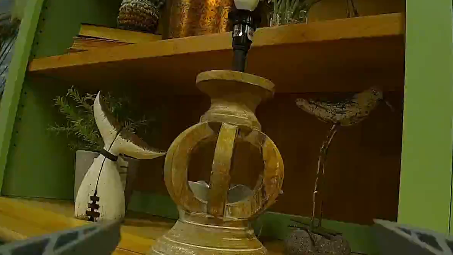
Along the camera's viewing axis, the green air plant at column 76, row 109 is 79.0 cm out.
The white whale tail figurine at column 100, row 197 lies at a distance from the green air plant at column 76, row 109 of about 24.4 cm.
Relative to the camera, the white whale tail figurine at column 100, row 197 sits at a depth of 64.5 cm.
